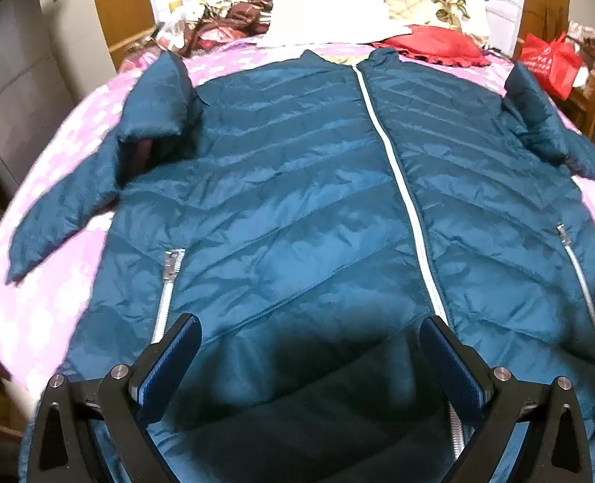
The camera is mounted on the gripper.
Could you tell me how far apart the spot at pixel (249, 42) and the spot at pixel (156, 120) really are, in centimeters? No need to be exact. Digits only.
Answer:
70
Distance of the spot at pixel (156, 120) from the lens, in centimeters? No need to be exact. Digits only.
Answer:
21
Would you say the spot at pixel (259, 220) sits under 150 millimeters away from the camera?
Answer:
nope
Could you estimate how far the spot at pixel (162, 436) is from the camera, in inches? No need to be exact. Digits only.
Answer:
4
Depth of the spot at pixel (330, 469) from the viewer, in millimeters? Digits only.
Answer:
95
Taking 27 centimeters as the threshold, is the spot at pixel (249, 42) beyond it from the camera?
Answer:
yep
